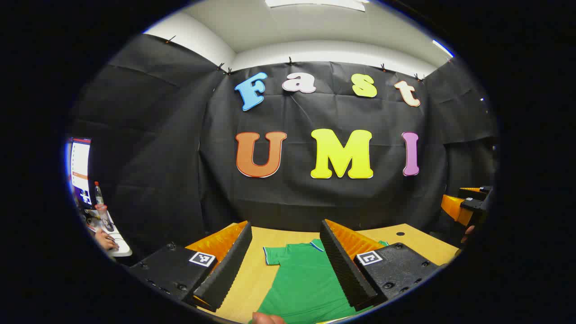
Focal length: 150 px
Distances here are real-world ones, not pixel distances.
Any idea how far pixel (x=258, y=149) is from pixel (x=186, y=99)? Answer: about 64.6 cm
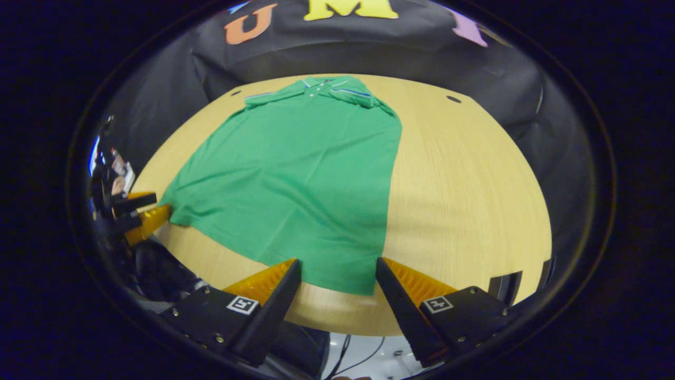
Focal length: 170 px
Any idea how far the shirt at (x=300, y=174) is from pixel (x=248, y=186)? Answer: about 7.1 cm
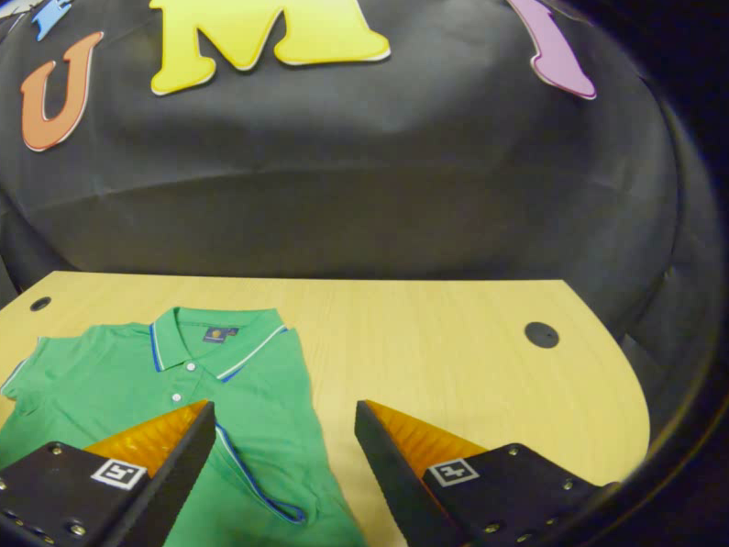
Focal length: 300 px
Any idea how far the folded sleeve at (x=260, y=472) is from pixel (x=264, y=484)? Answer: about 1.3 cm
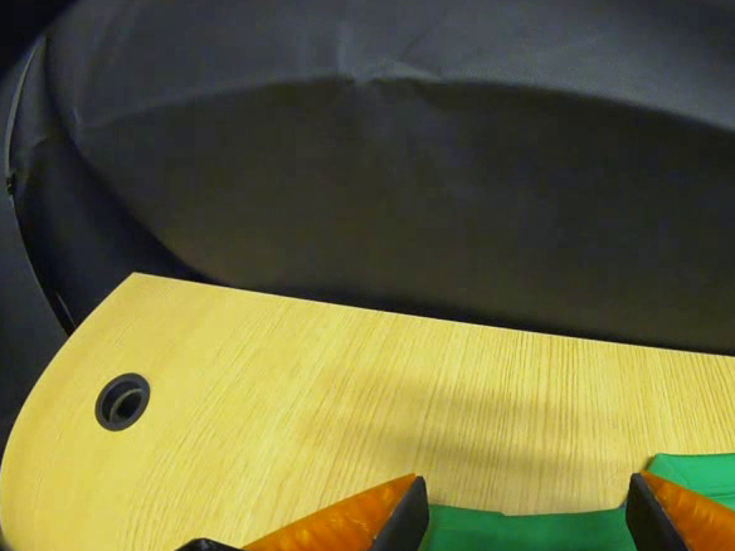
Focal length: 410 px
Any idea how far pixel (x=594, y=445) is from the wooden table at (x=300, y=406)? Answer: about 16.5 cm
